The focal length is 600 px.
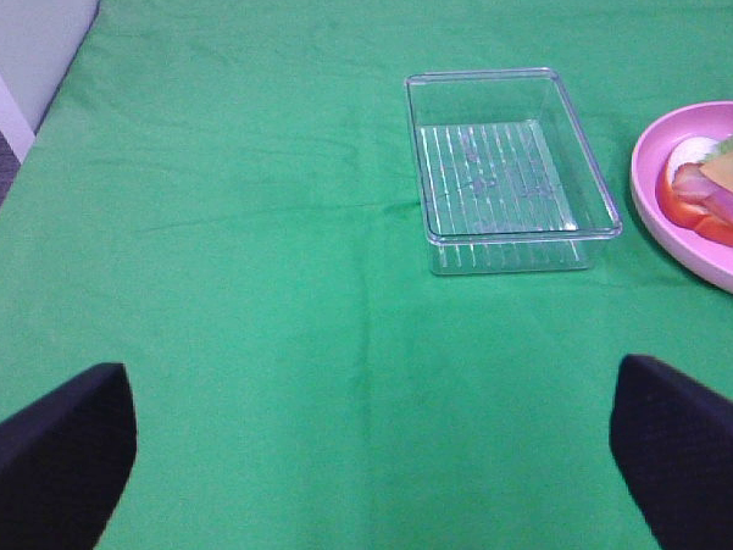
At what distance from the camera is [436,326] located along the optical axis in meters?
0.417

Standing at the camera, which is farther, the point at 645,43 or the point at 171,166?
the point at 645,43

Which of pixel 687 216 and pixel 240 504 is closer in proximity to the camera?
pixel 240 504

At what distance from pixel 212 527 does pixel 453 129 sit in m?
0.373

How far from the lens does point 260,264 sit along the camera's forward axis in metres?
0.451

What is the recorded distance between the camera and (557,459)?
1.190ft

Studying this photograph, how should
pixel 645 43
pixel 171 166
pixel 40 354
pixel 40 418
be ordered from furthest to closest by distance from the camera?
pixel 645 43, pixel 171 166, pixel 40 354, pixel 40 418

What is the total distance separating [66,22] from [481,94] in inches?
16.86

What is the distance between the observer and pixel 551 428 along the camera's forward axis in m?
0.373

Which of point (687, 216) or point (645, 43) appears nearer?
point (687, 216)

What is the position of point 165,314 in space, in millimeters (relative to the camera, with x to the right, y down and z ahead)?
(-141, 27, 426)

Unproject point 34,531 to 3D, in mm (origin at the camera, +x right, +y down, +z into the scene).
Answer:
(-48, 37, 90)

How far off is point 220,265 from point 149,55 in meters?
0.299

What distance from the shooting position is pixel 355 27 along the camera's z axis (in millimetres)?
647

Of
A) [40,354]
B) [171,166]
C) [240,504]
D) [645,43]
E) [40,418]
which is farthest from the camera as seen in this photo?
[645,43]

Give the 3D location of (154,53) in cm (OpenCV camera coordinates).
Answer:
(-22.1, -23.1, 62.1)

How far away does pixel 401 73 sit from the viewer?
1.950 feet

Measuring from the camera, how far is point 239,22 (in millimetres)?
656

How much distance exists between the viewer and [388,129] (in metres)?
0.543

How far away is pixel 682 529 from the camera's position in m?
0.101

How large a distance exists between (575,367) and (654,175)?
0.640 ft

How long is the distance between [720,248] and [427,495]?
0.948ft

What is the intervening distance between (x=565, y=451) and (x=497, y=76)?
1.047 feet
